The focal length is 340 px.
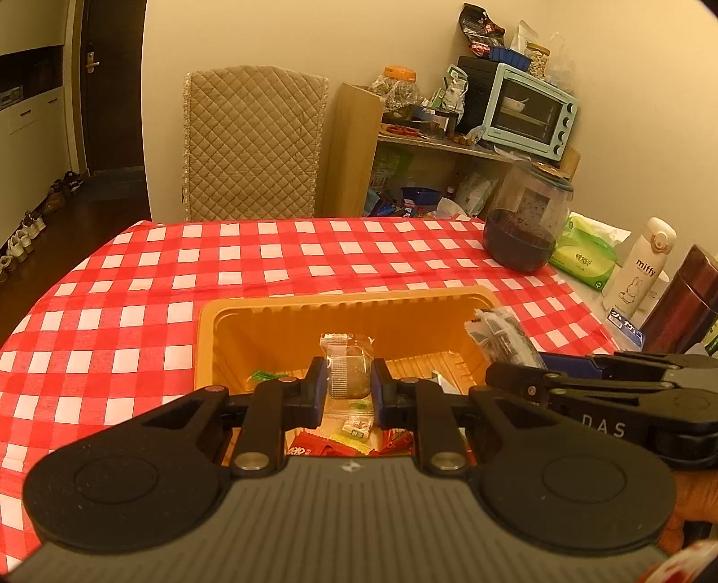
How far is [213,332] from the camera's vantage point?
227 mm

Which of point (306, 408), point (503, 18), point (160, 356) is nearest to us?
point (306, 408)

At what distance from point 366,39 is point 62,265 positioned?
1878 mm

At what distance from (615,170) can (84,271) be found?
4.824ft

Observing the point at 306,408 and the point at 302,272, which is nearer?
the point at 306,408

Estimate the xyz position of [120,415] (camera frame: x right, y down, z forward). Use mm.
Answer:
(-188, 108, 211)

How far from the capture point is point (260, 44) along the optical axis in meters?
0.891

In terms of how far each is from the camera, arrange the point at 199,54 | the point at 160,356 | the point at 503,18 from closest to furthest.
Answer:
the point at 160,356 → the point at 199,54 → the point at 503,18

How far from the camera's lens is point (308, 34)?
2.987 ft

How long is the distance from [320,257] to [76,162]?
294.3 cm

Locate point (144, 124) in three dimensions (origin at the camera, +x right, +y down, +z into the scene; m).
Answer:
(-0.743, -0.574, 0.940)

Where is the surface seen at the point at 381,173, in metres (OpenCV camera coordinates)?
(0.122, -0.436, 1.272)

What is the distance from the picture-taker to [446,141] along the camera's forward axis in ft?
3.170

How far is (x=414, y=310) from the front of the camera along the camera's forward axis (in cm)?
29.7

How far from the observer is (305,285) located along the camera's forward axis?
1.232 feet

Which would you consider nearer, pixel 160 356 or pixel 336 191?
pixel 160 356

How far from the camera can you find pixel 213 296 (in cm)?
33.8

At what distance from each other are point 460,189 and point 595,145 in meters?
0.621

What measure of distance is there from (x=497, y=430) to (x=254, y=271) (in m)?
0.353

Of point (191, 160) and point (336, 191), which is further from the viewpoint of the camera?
point (336, 191)

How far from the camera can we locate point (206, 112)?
80.1 cm

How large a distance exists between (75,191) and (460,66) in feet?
8.895

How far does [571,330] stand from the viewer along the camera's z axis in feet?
1.276
